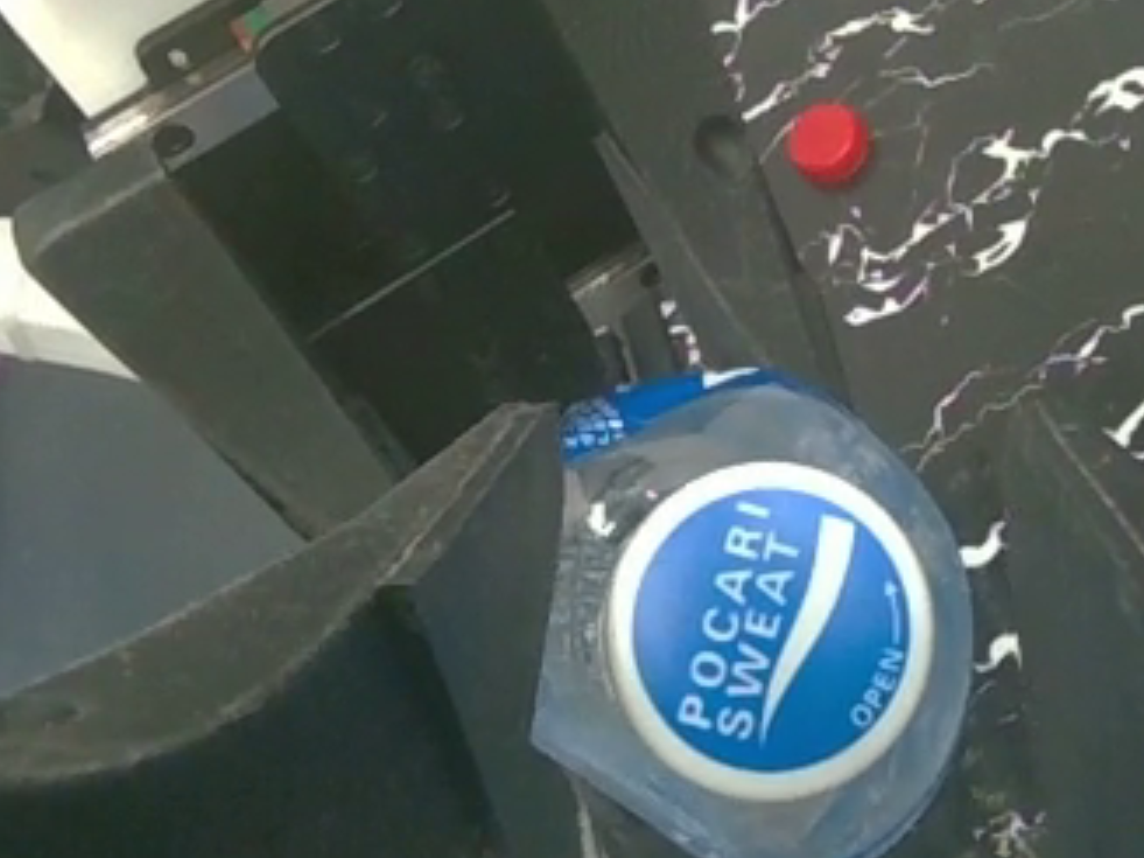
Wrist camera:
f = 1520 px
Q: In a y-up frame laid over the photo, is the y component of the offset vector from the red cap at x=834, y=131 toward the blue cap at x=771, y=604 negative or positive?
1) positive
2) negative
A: 2) negative
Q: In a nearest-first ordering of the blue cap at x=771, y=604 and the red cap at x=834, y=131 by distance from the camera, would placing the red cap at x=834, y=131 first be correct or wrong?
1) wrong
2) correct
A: 1) wrong
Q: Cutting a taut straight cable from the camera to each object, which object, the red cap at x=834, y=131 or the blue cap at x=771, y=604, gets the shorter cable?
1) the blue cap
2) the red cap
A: 1) the blue cap
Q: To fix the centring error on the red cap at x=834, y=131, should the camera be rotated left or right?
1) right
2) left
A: 1) right
